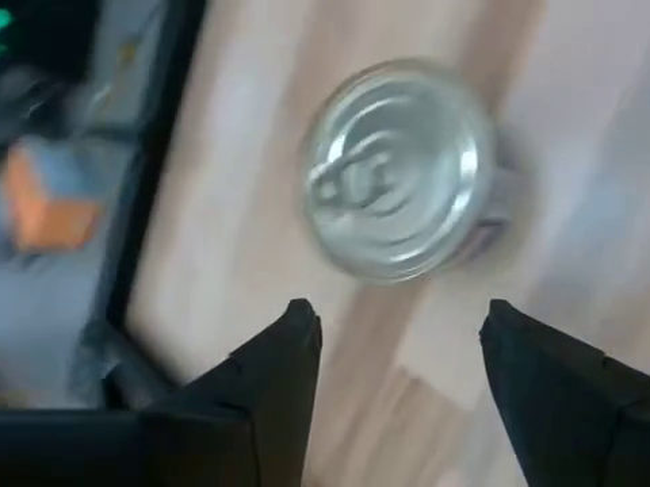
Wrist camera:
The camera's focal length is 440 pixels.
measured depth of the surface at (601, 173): 0.154 m.
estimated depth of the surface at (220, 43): 0.297 m.
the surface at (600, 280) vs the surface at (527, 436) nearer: The surface at (527, 436).
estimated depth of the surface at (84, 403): 0.358 m.
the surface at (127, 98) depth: 0.328 m.
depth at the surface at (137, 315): 0.349 m.
